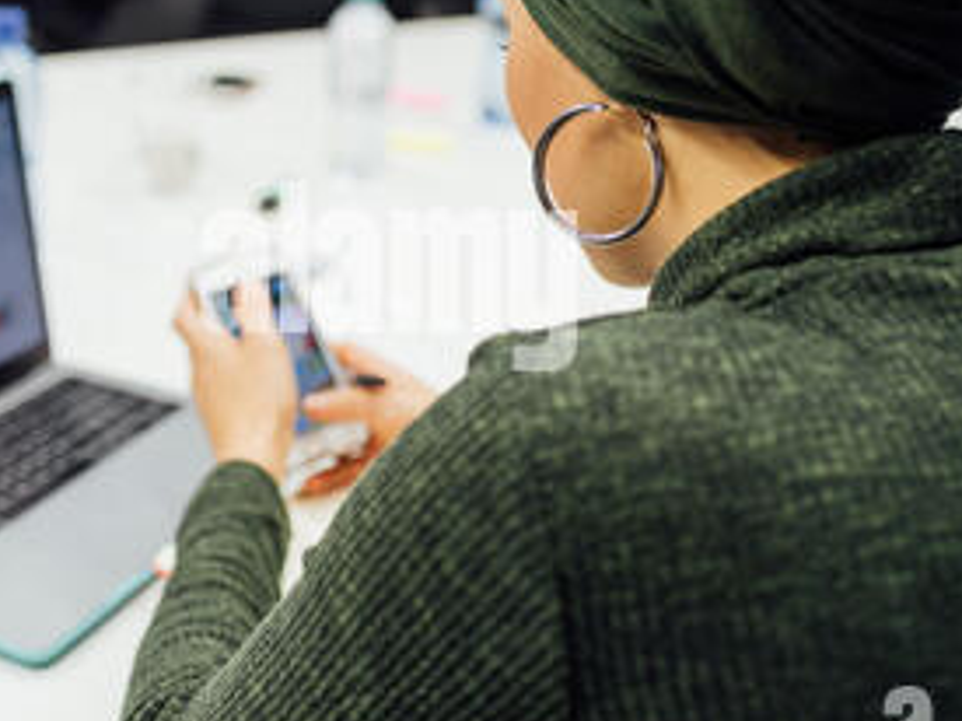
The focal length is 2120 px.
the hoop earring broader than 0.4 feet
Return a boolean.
False
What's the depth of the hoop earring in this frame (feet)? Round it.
3 feet
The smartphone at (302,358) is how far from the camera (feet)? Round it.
4 feet
